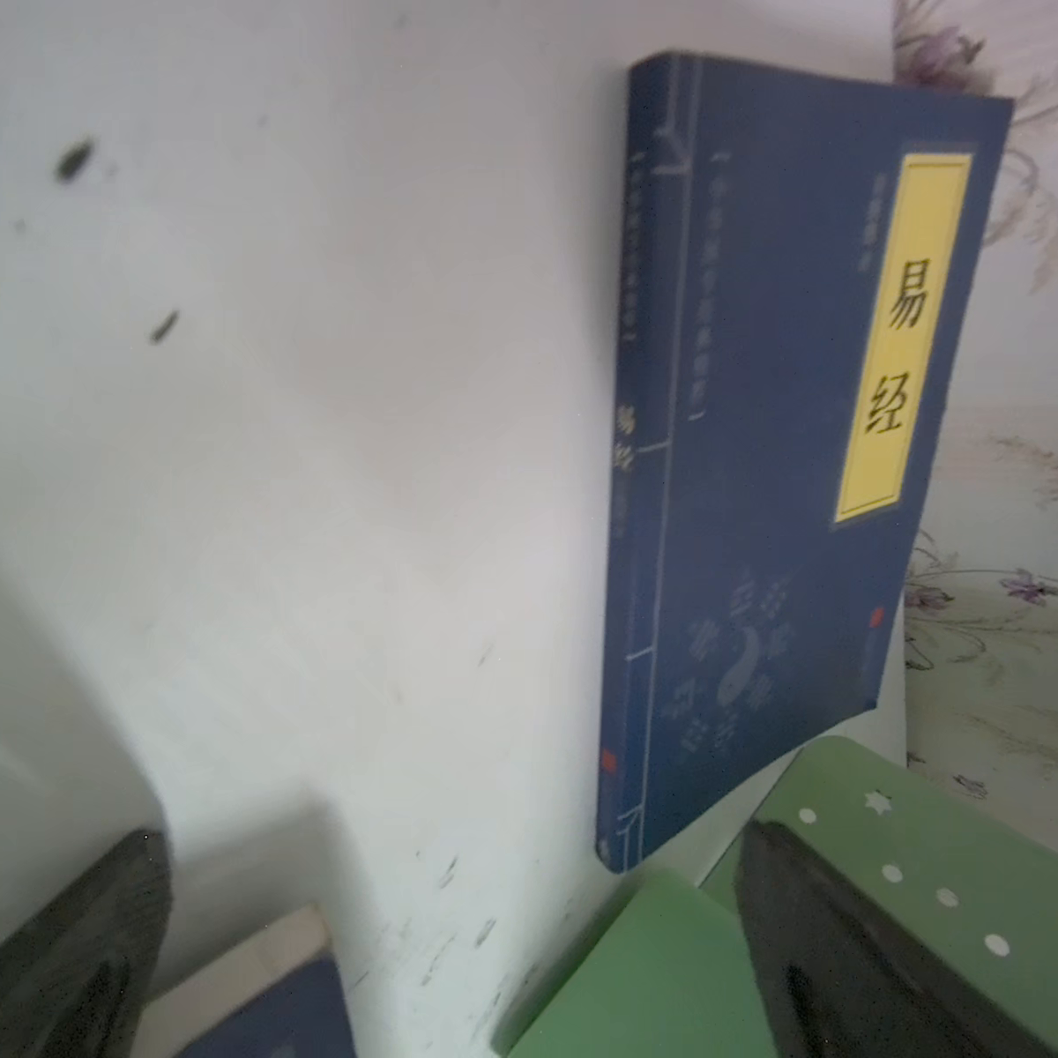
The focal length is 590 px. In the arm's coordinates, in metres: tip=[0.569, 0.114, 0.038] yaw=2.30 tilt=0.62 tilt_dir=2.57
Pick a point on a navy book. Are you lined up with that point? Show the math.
Navy book: at (786, 459)
Where the gripper would land if lowered vertically: (373, 750)
Gap right in the picture ≈ 0.116 m
Gap up in the picture ≈ 0.044 m
Picture right, in the arm's axes = (cos(yaw), sin(yaw)) = (cos(2.30), sin(2.30)) = (-0.666, 0.746)
Picture up, in the arm's axes = (-sin(yaw), cos(yaw)) = (-0.746, -0.666)
Move = gap right × picture right + gap up × picture up = 0.116 × (-0.666, 0.746) + 0.044 × (-0.746, -0.666) = (-0.110, 0.057) m
Goal = tip + move = (0.569, 0.114) + (-0.110, 0.057) = (0.459, 0.171) m
Length of the move = √((-0.110)² + 0.057²) = 0.124 m
Lined up (within 0.02 m)? 0.124 ≥ 0.02, so no
